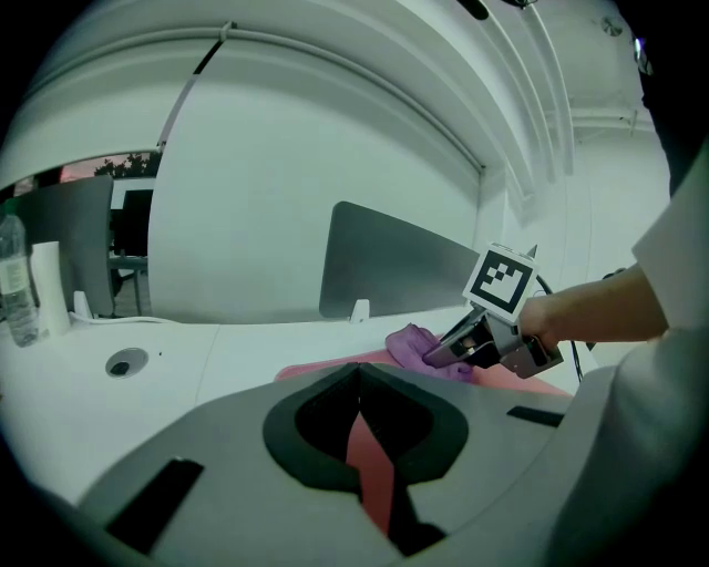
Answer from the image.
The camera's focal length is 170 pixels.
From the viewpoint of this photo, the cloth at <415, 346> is 9.7 inches away.
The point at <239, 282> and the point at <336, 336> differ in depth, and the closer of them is the point at <336, 336>.
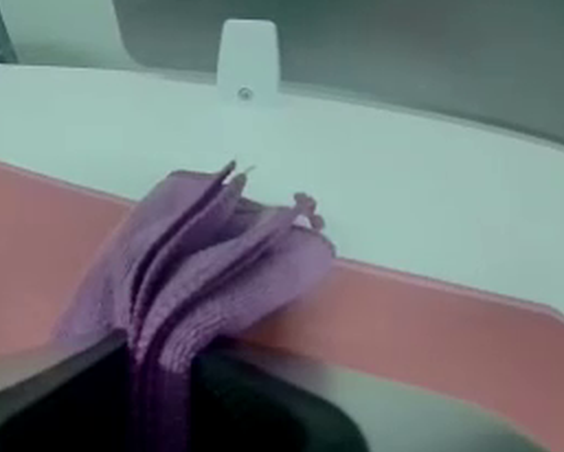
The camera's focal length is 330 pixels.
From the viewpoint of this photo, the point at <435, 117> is 8.6 inches away.
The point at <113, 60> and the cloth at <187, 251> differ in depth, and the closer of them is the cloth at <187, 251>.
